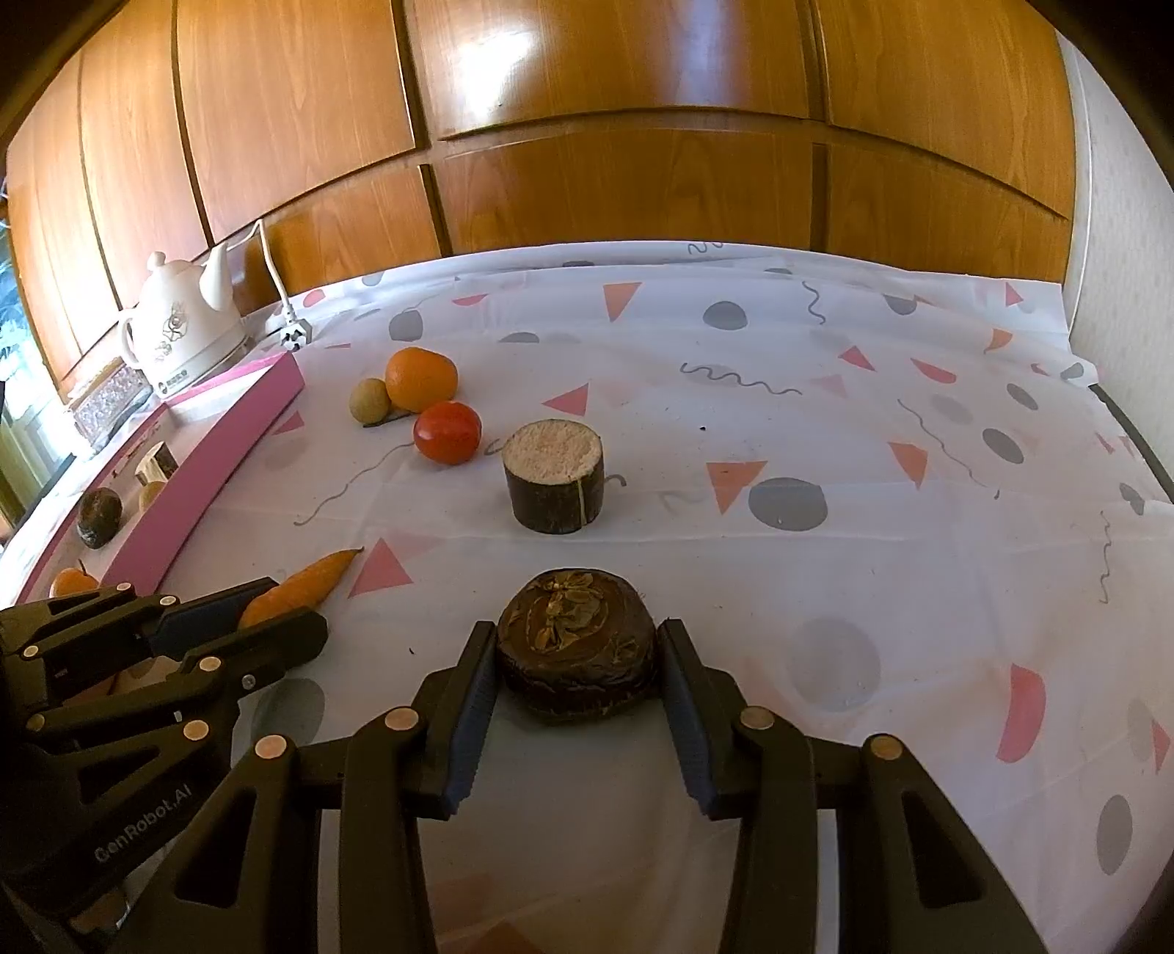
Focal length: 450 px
How far from the camera would you say the patterned tablecloth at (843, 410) is (centimeters)?
19.2 centimetres
how far away is the patterned tablecloth from the dark brown round fruit at (577, 649)
Measure in centimeters.
18.1 centimetres
width of the dark brown round fruit (centimeters)?
3.8 centimetres
